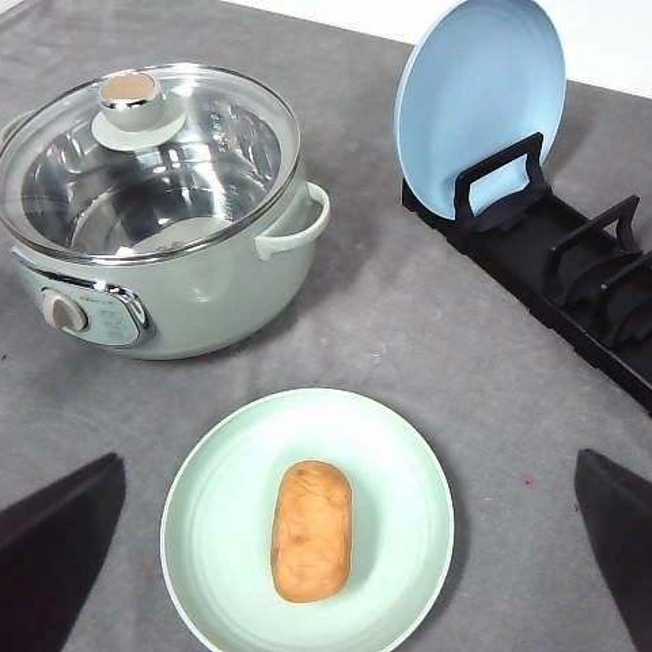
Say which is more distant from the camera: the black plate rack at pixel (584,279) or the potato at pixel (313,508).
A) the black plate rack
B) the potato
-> A
